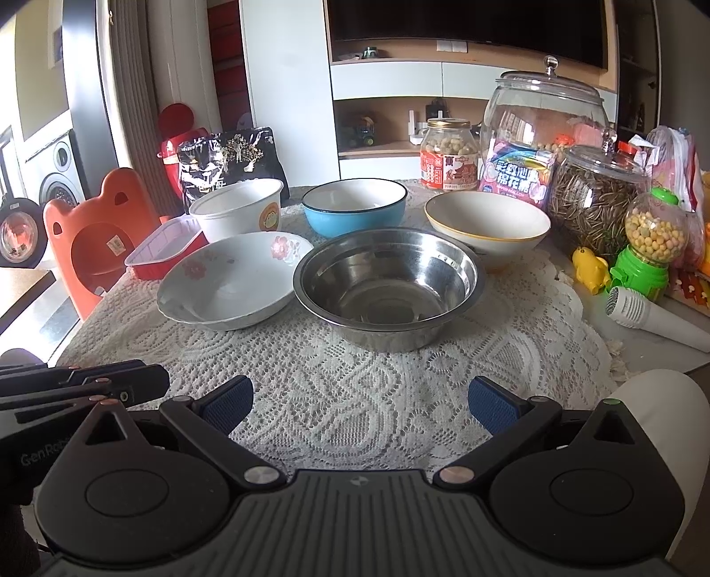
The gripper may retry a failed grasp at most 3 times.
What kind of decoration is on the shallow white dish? Pink flowers
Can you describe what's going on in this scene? A black two-jawed gripper faces a table covered with a pale lace cloth, where several bowls and a shallow dish are set out. Jars, packages and other odds and ends crowd the right side of the table. Behind it are white cabinets, a dark screen and, off to the left, a front-loading washing machine.
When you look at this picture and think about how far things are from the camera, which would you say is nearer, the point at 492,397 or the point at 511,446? point at 511,446
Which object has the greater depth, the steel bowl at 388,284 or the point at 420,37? point at 420,37
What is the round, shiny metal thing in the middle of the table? A metal bowl
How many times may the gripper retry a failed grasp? At most 3 times
